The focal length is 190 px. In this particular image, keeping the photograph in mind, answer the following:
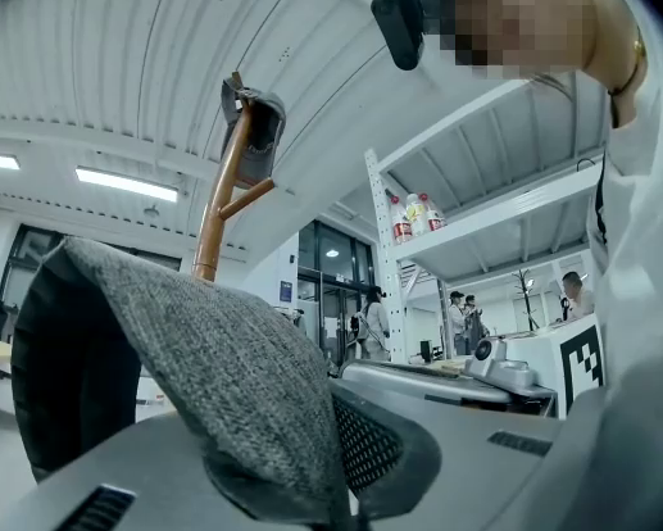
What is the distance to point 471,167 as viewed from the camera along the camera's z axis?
2.633 feet

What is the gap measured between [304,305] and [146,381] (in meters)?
3.425

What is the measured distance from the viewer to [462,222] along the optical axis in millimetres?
515

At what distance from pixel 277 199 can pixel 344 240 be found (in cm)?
403.1

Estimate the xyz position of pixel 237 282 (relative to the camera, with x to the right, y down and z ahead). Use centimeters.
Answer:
(-175.6, 30.5, 338.9)

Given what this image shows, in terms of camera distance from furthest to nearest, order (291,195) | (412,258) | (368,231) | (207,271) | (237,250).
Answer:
(368,231) → (237,250) → (291,195) → (412,258) → (207,271)

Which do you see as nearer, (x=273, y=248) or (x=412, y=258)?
(x=412, y=258)

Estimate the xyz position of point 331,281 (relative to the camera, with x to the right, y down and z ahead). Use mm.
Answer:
(3, 436, 5276)

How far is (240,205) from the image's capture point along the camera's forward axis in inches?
9.96

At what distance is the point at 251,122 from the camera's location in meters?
0.352

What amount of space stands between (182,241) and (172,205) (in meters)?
0.866

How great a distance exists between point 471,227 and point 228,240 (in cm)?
362.6

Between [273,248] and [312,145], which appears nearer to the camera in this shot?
[312,145]

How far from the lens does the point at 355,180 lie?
203.9 cm

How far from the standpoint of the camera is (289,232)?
9.400ft

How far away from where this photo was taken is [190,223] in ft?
8.881

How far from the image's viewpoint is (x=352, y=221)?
19.165 ft

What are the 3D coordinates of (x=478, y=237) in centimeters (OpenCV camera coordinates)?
(48.0, -9.8, 56.2)

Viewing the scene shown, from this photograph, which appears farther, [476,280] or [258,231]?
[258,231]

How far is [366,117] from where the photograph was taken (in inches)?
60.61

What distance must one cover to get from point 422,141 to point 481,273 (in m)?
0.709

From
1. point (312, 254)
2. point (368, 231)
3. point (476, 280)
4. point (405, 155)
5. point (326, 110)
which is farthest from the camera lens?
point (368, 231)

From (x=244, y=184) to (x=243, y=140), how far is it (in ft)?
0.279
